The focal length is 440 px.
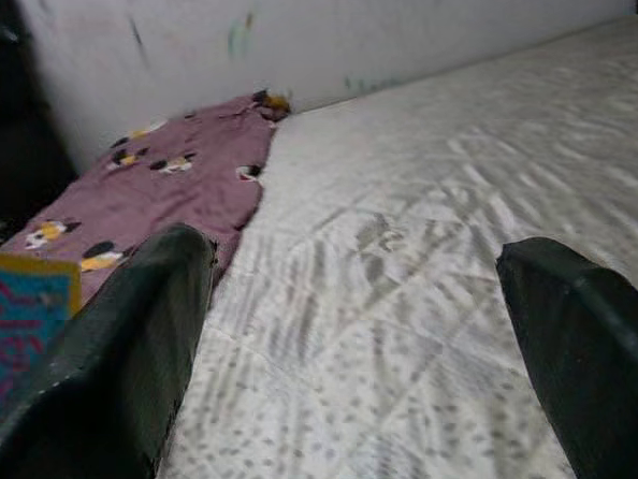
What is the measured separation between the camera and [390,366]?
1.265ft

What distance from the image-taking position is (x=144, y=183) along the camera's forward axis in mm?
1077

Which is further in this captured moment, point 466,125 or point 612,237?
point 466,125

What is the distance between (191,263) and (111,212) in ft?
3.218

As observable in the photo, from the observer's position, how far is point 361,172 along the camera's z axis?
2.632 ft

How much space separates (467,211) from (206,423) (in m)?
0.399

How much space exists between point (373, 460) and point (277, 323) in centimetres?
20.0

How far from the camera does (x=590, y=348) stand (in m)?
0.071

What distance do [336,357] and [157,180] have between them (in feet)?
2.664

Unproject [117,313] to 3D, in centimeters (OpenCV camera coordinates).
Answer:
(-2.9, 1.0, 6.3)

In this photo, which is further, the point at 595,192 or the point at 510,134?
the point at 510,134

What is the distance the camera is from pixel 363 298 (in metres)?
0.481

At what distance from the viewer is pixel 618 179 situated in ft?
1.778

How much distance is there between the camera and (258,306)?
52.6 cm

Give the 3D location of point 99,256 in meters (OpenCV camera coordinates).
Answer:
(-0.386, 0.029, 0.777)

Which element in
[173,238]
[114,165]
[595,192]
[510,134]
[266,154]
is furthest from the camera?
[114,165]

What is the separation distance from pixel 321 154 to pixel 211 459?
712mm

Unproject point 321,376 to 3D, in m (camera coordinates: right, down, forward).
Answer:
(0.002, 0.123, 0.399)

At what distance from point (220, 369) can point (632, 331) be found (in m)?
0.427

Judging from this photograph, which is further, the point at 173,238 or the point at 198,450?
the point at 198,450

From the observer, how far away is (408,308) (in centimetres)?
44.3

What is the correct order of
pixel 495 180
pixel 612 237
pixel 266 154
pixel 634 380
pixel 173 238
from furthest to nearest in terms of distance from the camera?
pixel 266 154
pixel 495 180
pixel 612 237
pixel 173 238
pixel 634 380

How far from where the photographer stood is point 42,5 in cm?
128.9
